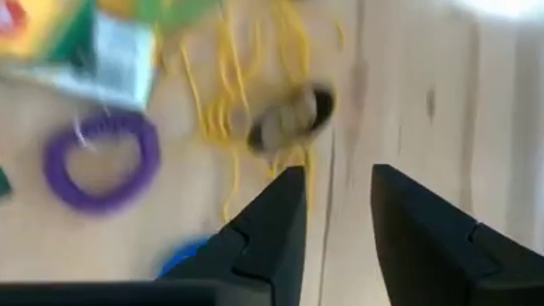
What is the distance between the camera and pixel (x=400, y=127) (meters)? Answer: Around 0.317m.
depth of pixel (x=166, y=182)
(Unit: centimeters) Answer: It's about 25.1cm away.
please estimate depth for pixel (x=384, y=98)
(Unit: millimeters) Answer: Pixel (x=384, y=98) sits about 310mm away.
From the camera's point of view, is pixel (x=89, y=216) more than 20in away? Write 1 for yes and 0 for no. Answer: 0
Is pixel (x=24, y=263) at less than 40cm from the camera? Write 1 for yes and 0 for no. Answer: 1
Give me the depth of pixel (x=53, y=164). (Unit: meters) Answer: 0.220m, roughly.
